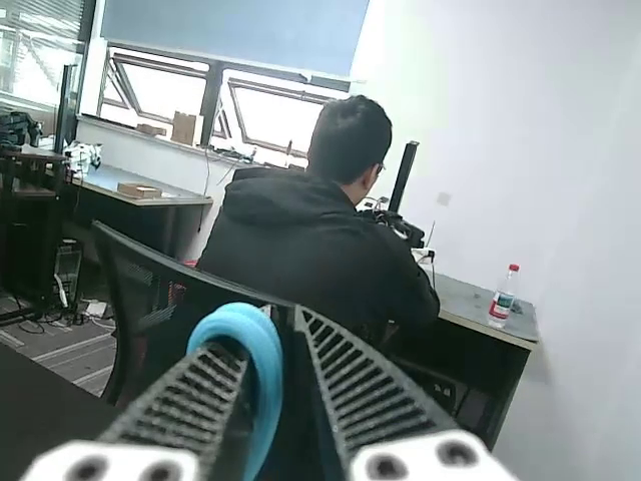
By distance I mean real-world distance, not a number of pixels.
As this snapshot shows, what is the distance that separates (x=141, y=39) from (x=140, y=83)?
0.25 m

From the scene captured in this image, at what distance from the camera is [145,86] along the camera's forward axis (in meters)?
2.75

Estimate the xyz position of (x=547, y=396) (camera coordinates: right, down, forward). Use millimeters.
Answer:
(920, 634, 1806)

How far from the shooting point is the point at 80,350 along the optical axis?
6.599 feet

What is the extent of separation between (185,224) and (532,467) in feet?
6.64

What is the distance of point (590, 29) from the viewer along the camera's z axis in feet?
5.69

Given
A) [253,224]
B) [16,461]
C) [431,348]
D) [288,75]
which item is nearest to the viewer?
[16,461]

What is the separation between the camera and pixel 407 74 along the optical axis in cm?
202.7

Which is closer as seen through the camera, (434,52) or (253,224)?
(253,224)

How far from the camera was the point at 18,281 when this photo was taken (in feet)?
7.40

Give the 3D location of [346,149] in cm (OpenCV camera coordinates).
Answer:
(6.5, -17.9, 94.2)

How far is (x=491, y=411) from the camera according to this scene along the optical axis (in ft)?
5.17

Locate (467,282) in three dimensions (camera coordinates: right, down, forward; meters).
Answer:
(0.660, 0.199, 1.972)

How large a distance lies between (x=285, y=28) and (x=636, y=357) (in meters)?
2.10

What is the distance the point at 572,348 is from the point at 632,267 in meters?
0.38

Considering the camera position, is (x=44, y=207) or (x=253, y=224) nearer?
(x=253, y=224)

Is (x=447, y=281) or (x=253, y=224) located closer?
(x=253, y=224)

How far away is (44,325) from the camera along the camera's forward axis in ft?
6.98

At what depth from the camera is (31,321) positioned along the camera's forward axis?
2.14 m

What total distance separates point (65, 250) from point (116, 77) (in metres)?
1.20

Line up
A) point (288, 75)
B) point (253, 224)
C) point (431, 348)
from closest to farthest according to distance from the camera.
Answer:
point (253, 224) < point (431, 348) < point (288, 75)

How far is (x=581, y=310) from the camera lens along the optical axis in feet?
5.80
